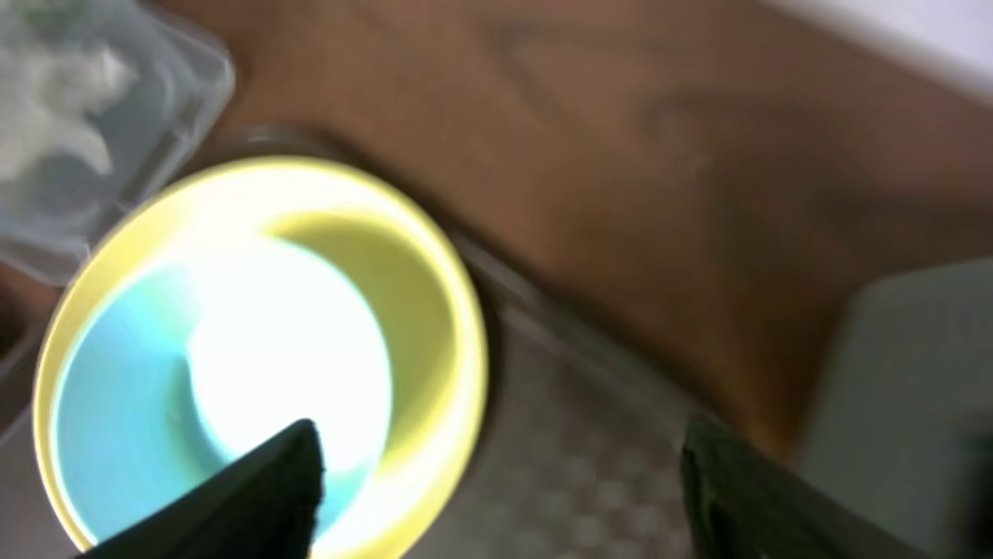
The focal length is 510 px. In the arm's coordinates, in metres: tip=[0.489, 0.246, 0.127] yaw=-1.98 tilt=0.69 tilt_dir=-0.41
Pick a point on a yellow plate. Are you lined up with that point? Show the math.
Yellow plate: at (312, 202)
Spot straight below the gripper: (494, 434)
Error right in the image ≈ -0.086 m
Error up in the image ≈ 0.105 m
Image right, in the arm's axes = (cos(yaw), sin(yaw)) = (cos(-1.98), sin(-1.98)) = (-0.398, -0.917)
Image up, in the arm's axes = (-sin(yaw), cos(yaw)) = (0.917, -0.398)
Move = error right × image right + error up × image up = -0.086 × (-0.398, -0.917) + 0.105 × (0.917, -0.398) = (0.131, 0.037) m
New position = tip + move = (0.489, 0.246) + (0.131, 0.037) = (0.620, 0.283) m
Distance to move = √(0.131² + 0.037²) = 0.136 m
Lined up (within 0.02 m)? 0.136 ≥ 0.02, so no
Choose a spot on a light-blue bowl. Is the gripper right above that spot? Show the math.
Light-blue bowl: at (140, 447)
Spot straight below the gripper: (494, 434)
Error right in the image ≈ -0.145 m
Error up in the image ≈ -0.006 m
Image right, in the arm's axes = (cos(yaw), sin(yaw)) = (cos(-1.98), sin(-1.98)) = (-0.398, -0.917)
Image up, in the arm's axes = (-sin(yaw), cos(yaw)) = (0.917, -0.398)
Move = error right × image right + error up × image up = -0.145 × (-0.398, -0.917) + (-0.006) × (0.917, -0.398) = (0.052, 0.135) m
New position = tip + move = (0.489, 0.246) + (0.052, 0.135) = (0.541, 0.381) m
Distance to move = √(0.052² + 0.135²) = 0.145 m
Lined up (within 0.02 m)? 0.145 ≥ 0.02, so no
